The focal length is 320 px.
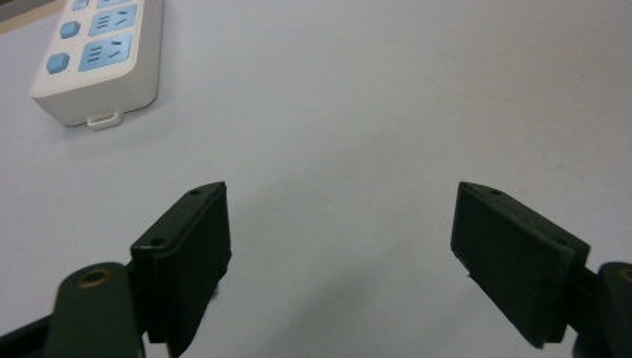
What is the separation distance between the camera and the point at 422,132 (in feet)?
0.624

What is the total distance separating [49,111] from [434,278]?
253 mm

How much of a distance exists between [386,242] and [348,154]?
0.057m

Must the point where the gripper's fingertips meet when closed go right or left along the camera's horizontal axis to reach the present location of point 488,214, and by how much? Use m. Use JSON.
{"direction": "right", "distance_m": 0.035}

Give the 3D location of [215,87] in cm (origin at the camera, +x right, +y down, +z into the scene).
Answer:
(-7.3, -6.7, 23.5)

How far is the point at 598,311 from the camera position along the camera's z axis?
0.058m

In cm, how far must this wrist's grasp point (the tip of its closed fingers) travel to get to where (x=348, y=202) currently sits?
5.8

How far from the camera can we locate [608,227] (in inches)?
5.84

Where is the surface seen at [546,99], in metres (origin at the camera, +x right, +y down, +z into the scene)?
(0.139, -0.049, 0.195)

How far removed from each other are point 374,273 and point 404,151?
0.073 meters

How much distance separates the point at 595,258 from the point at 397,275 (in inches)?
3.39

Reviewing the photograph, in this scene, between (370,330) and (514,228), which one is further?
(370,330)

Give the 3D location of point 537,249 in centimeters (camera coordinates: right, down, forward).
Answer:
(4.7, 1.5, 6.9)

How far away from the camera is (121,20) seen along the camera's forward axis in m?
0.240

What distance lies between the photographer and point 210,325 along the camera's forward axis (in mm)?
144

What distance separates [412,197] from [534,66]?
133 millimetres

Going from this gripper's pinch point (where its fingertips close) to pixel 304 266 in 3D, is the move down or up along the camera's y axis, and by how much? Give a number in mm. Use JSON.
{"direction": "down", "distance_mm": 34}

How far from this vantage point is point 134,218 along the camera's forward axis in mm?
179

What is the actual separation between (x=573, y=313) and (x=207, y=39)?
28.8 cm

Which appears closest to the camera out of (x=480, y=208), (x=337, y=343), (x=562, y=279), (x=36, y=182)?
(x=562, y=279)

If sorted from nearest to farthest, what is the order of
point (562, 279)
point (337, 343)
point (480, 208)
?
point (562, 279) → point (480, 208) → point (337, 343)

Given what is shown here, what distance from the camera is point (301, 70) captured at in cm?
23.3

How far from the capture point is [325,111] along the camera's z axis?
0.208m

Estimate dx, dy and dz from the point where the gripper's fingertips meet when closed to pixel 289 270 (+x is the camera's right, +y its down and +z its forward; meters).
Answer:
(-0.022, 0.036, 0.040)

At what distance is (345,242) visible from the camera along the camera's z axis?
15.8 centimetres

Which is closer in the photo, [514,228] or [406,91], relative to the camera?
[514,228]

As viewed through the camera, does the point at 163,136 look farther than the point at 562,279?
Yes
